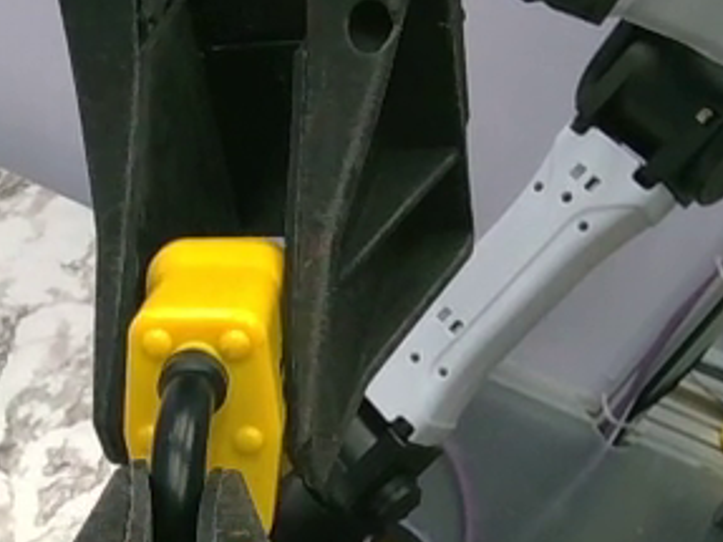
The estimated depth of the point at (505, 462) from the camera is 0.835 metres.
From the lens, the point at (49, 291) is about 0.763 metres away.
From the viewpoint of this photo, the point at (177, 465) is 0.135 metres away.
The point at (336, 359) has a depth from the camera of 0.182 metres.
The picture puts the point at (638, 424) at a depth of 0.948 metres.
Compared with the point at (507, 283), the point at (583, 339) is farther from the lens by 0.344 metres.
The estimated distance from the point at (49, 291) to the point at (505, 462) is 0.401 metres.
